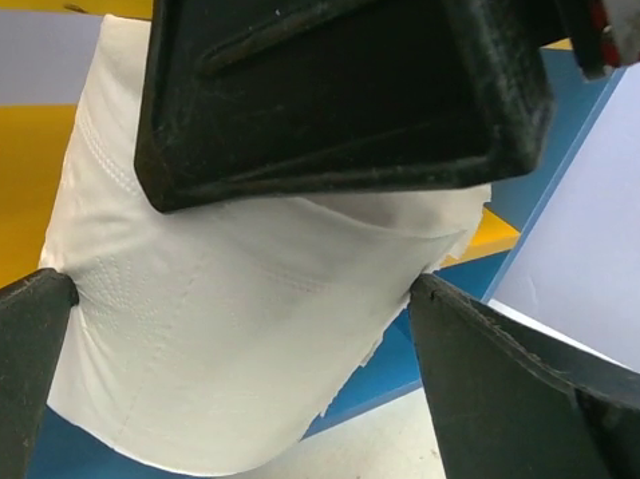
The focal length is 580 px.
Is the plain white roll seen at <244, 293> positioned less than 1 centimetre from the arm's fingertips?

Nope

